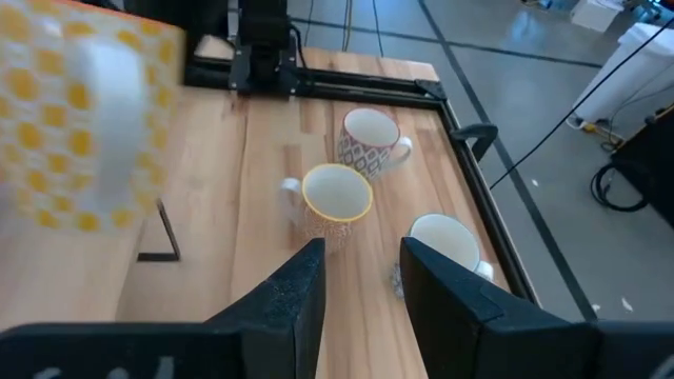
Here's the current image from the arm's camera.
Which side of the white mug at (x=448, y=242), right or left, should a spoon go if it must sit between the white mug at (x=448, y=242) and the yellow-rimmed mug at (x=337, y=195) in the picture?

Left.

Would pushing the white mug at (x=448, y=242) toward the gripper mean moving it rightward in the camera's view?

No.

